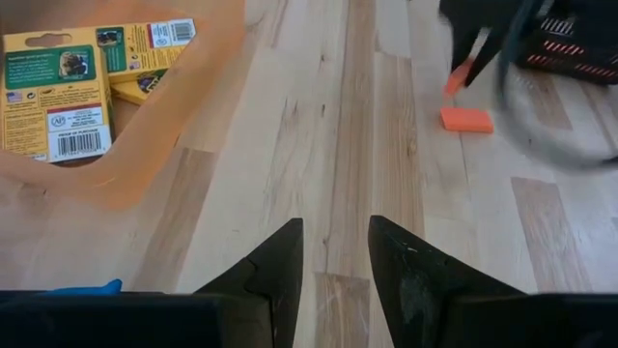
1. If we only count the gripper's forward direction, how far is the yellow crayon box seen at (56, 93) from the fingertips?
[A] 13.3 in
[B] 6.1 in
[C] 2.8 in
B
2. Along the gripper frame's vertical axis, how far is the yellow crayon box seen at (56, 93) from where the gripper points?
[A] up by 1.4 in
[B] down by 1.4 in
A
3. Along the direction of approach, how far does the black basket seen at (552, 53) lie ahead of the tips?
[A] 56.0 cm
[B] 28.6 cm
B
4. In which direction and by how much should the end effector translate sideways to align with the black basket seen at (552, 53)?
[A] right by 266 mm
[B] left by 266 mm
A
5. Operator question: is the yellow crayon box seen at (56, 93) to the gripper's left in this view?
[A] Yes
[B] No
A
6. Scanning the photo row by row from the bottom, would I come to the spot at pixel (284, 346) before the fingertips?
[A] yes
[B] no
A
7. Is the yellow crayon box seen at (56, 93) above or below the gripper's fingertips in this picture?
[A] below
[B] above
B
